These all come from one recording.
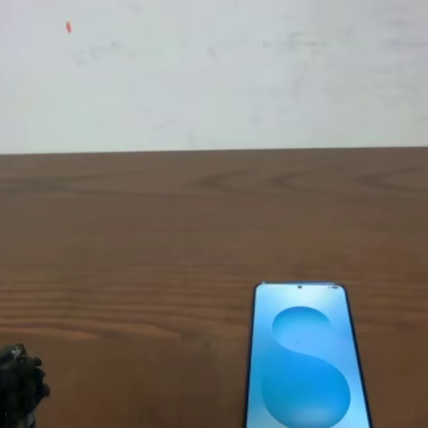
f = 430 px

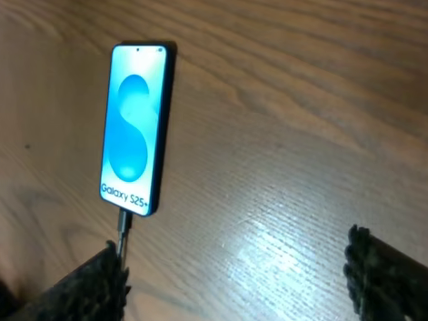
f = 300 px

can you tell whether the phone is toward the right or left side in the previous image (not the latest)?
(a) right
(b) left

(a) right

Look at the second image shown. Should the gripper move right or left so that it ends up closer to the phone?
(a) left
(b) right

(a) left

